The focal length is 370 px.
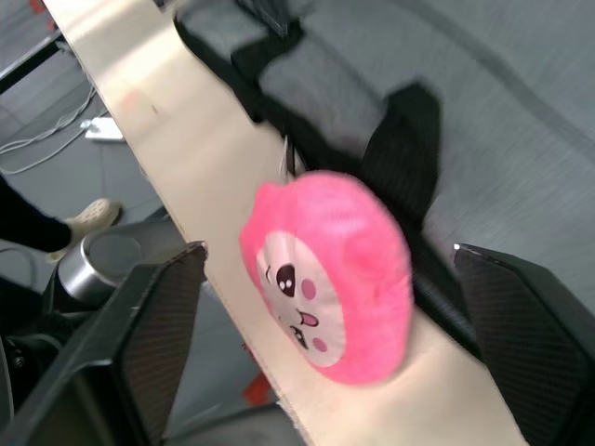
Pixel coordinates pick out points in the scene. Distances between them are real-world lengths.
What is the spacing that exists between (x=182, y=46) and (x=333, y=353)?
0.238m

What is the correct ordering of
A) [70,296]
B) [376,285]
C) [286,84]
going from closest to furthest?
[376,285] → [286,84] → [70,296]

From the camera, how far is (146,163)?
229mm

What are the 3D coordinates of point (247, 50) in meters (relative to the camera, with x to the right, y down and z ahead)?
(-0.032, -0.108, 0.230)

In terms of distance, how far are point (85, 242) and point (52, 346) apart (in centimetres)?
13.0

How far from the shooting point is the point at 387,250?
5.32 inches

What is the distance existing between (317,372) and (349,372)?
0.54 inches

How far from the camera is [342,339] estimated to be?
0.147m

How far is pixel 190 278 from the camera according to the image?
91mm

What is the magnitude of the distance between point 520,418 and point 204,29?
27.6cm

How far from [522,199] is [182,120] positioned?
19.8 cm

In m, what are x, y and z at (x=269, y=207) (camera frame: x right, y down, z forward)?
(-0.012, -0.006, 0.157)

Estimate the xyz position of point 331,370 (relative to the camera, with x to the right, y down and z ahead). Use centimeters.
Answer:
(1.4, 6.2, 15.0)

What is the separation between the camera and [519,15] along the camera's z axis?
181mm

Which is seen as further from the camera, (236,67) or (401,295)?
(236,67)

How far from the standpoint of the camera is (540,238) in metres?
0.145

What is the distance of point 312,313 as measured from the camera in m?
0.149

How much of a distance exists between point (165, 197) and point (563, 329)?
0.201m

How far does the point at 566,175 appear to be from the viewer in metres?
0.154

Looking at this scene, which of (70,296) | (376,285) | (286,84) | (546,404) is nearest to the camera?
(546,404)

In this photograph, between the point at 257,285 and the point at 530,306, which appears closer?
the point at 530,306

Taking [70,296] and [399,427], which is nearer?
[399,427]

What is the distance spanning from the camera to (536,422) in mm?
69
